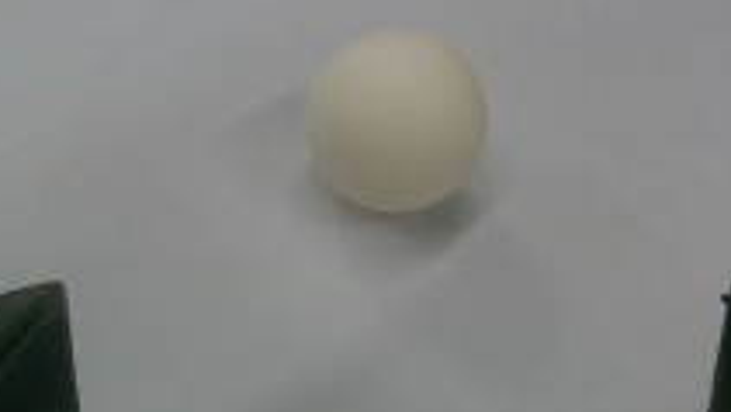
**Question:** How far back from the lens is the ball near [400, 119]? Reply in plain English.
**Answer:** From the viewpoint of this photo, the ball near [400, 119] is 0.155 m away.

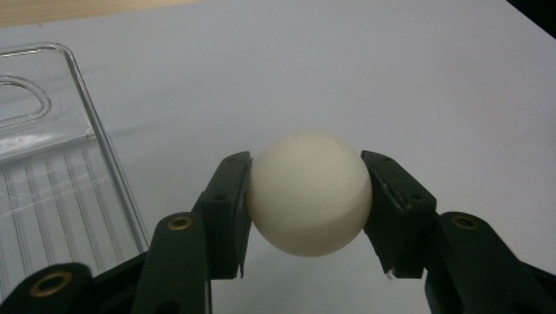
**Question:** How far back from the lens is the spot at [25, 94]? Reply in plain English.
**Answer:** From the viewpoint of this photo, the spot at [25, 94] is 0.194 m away.

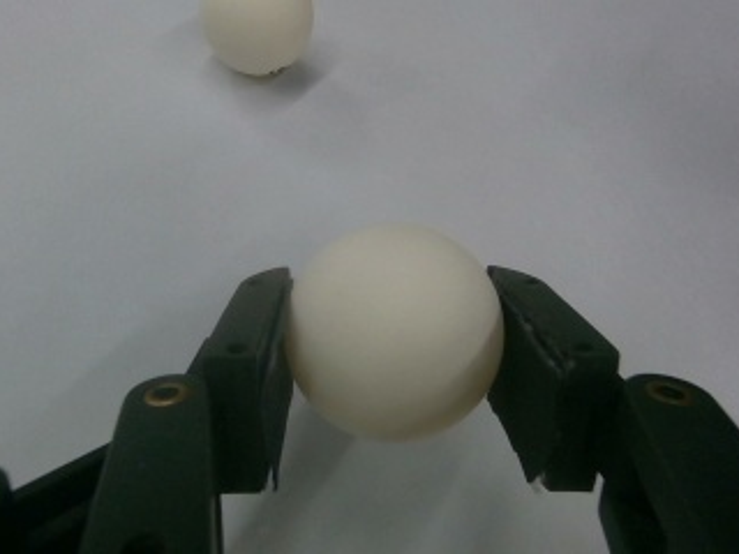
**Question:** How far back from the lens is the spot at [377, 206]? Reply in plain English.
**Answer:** From the viewpoint of this photo, the spot at [377, 206] is 0.166 m away.

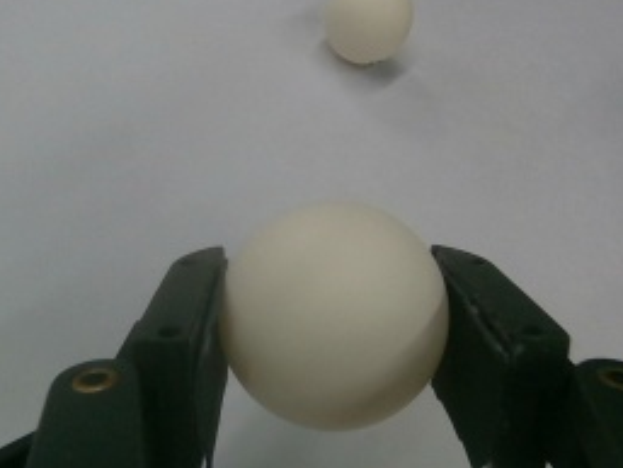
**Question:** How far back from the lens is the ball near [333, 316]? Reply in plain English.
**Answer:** From the viewpoint of this photo, the ball near [333, 316] is 0.070 m away.

